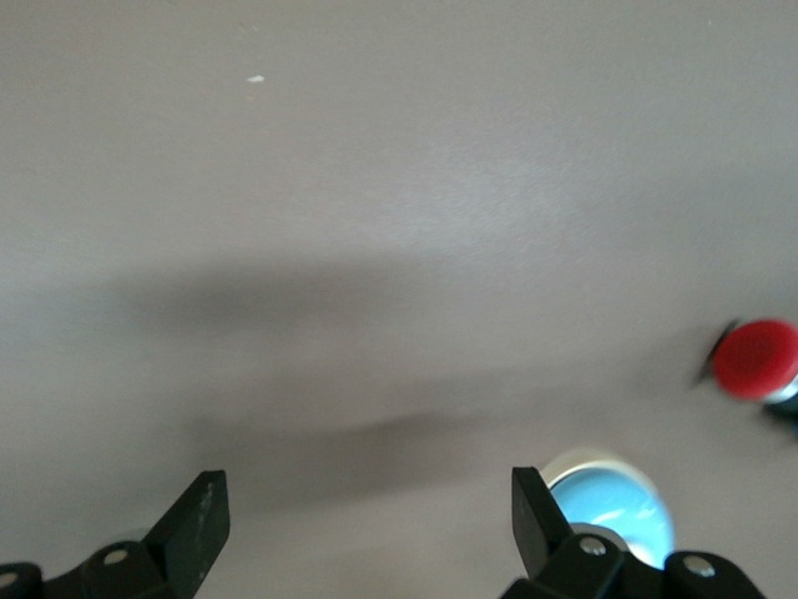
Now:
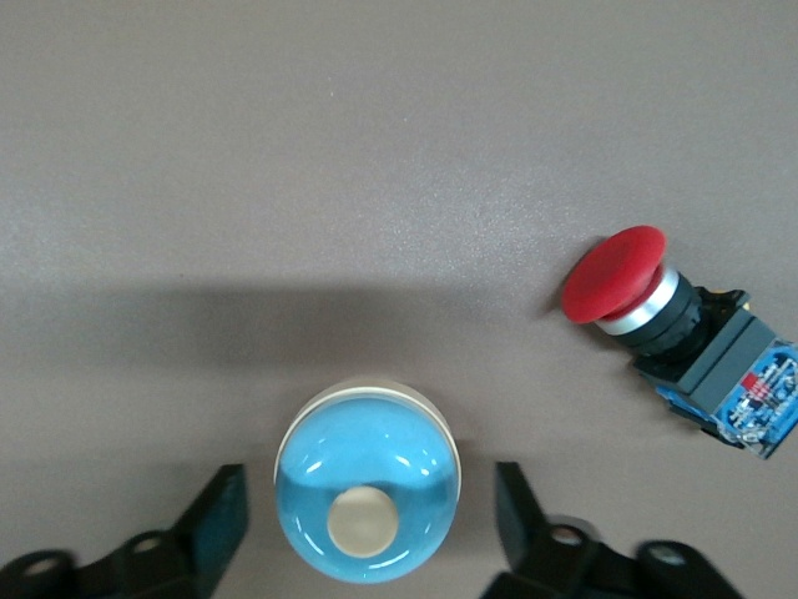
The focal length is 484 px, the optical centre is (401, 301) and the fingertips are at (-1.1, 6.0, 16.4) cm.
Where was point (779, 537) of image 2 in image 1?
out of view
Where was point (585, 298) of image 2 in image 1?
[746, 379]
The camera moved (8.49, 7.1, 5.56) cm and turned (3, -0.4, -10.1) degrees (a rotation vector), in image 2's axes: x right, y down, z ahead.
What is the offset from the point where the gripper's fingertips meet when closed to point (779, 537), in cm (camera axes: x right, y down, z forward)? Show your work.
Same point in image 1: out of view, so can't triangulate
Depth by eye: about 17.7 cm
Right of the camera: about 14.0 cm
Down from the camera: about 8.7 cm
From the fingertips = (right, down, depth) - fingertips = (14.0, 8.7, 17.7) - (-1.1, 6.0, 16.4) = (15.1, 2.7, 1.3) cm
Is that point where the fingertips would close? no
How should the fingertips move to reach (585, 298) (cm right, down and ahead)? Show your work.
Same point in image 1: (746, 379)
Lens distortion: small
Corrected for the turn = (746, 379) rotated by (-3, 0.4, 10.1) degrees = (734, 467)
Disparity in y = 467 - 298 = 169 px
Pixels from centre = 467 - 301 = 166 px
Depth = (focal length * move down - pixels from centre * move ahead) / disparity = (484 * 7.1 - 166 * 5.56) / 169 = (3436.4 - 922.96) / 169 = 2513.44 / 169 = 14.9 cm
Right of the camera = (x - centre x) * depth / focal length = (585 - 401) * 14.9 / 484 = 5.7 cm
Down from the camera = (y - centre y) * depth / focal length = (298 - 301) * 14.9 / 484 = -0.1 cm
From the fingertips = (right, down, depth) - fingertips = (5.7, -0.1, 14.9) - (-1.1, 6.0, 16.4) = (6.8, -6.1, -1.5) cm
Is that point where the fingertips would close? no
